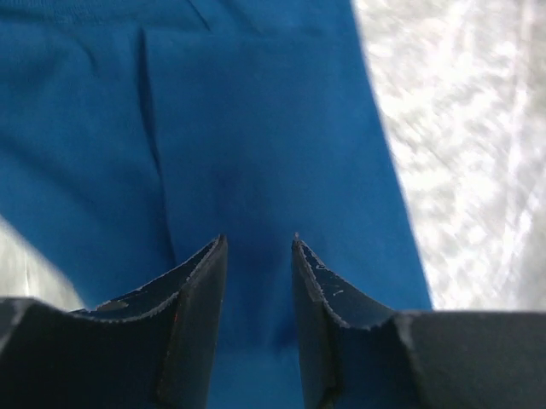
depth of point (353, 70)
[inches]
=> around 7.9 inches
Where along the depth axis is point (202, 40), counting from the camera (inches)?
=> around 6.3 inches
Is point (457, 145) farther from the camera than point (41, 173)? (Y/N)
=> Y
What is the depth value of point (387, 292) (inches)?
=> around 8.6 inches
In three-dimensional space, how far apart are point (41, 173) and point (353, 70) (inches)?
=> around 6.8 inches
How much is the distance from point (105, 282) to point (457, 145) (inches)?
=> around 10.2 inches
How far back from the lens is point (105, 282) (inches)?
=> around 6.1 inches
